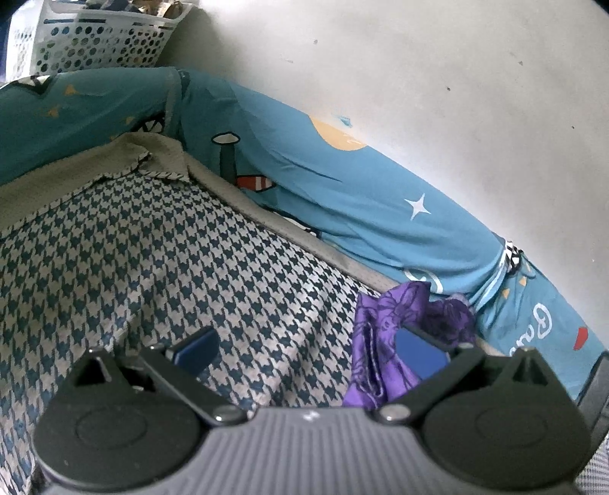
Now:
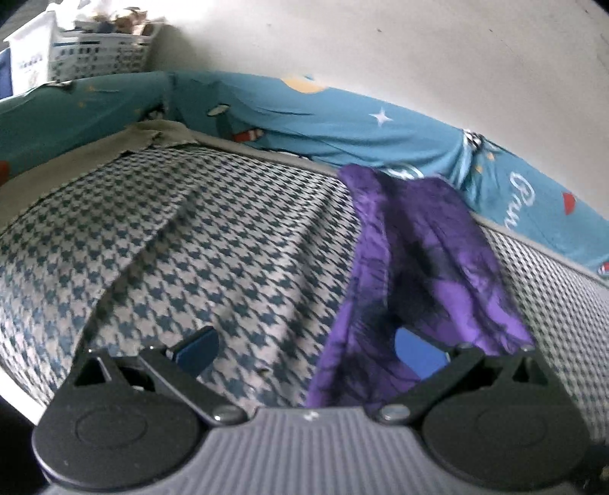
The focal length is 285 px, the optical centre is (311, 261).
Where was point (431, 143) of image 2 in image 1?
[464, 253]
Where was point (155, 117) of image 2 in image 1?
[152, 128]
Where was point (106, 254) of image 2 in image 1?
[44, 381]
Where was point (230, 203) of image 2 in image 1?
[199, 312]
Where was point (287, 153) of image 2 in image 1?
[293, 221]
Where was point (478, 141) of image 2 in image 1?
[516, 260]
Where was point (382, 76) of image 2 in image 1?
[433, 147]
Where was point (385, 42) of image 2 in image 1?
[450, 105]
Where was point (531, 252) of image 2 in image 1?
hidden
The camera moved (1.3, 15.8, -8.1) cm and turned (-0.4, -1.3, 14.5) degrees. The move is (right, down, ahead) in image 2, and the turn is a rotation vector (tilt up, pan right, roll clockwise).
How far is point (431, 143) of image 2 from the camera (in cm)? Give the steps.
Match in image 1: (464, 253)
Lens distortion: too large to triangulate
Depth ≈ 50.8 cm
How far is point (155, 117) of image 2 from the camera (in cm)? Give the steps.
Match in image 1: (152, 128)
Lens distortion: too large to triangulate
Depth ≈ 51.1 cm
